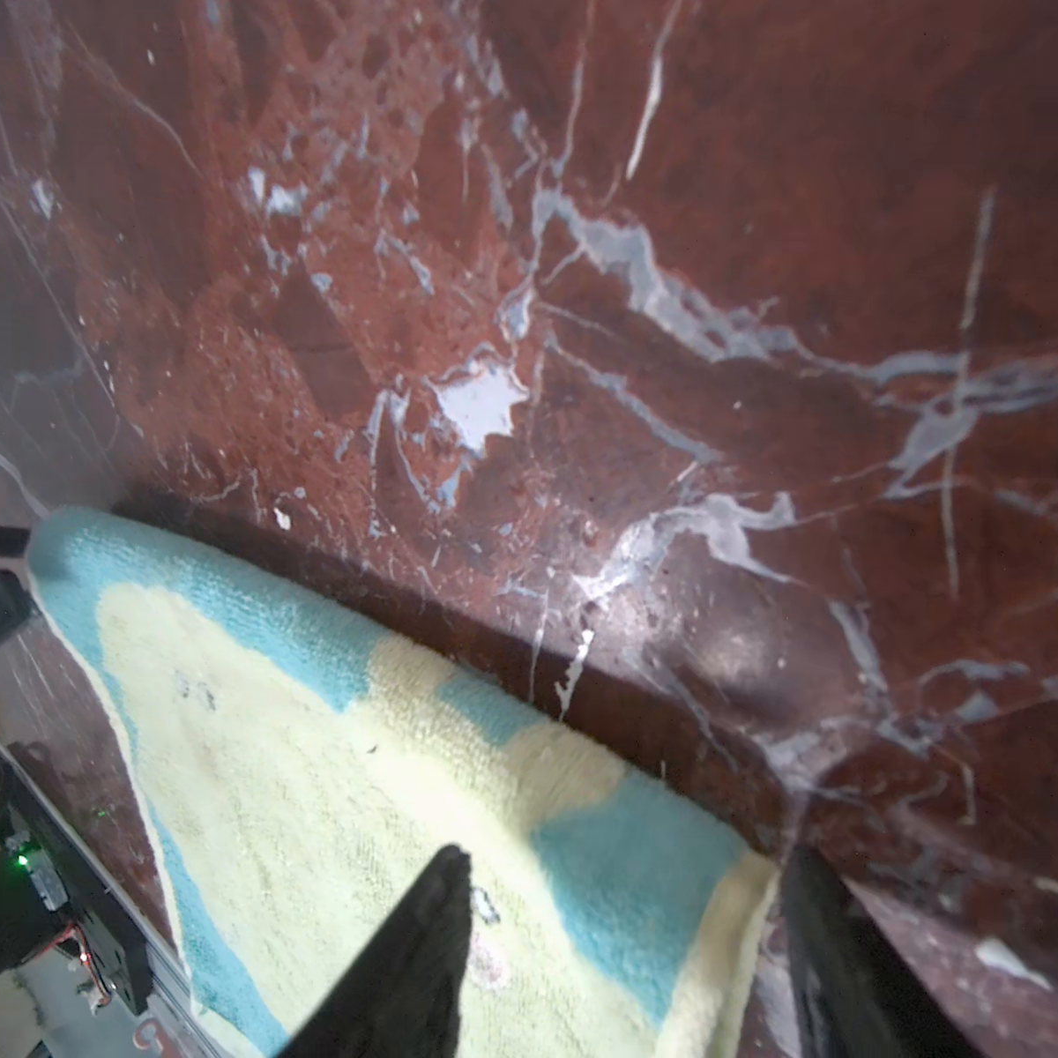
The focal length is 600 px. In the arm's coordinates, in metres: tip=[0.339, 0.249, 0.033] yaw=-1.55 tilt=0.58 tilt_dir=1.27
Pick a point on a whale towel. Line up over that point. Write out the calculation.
Whale towel: at (320, 751)
Going straight down, the gripper lands at: (612, 873)
Offset right in the image ≈ -0.098 m
Offset up in the image ≈ -0.022 m, after correcting for the viewing angle (in raw pixels, the point is above the landing spot)
Image right, in the arm's axes = (cos(yaw), sin(yaw)) = (cos(-1.55), sin(-1.55)) = (0.021, -1.000)
Image up, in the arm's axes = (-sin(yaw), cos(yaw)) = (1.000, 0.021)
Move = offset right × image right + offset up × image up = -0.098 × (0.021, -1.000) + (-0.022) × (1.000, 0.021) = (-0.024, 0.098) m
Goal = tip + move = (0.339, 0.249) + (-0.024, 0.098) = (0.315, 0.347) m
Length of the move = √((-0.024)² + 0.098²) = 0.101 m
Already lined up (within 0.02 m)? 0.101 ≥ 0.02, so no
